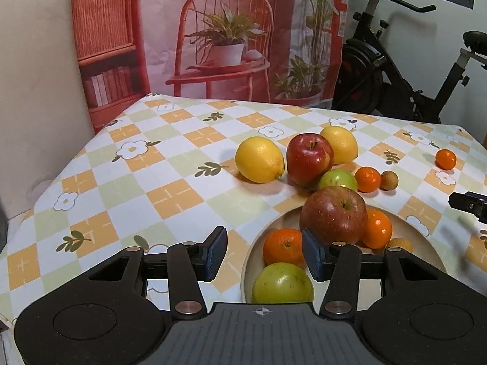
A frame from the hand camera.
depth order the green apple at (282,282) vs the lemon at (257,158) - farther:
The lemon
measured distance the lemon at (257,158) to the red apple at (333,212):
0.122m
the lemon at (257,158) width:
0.056m
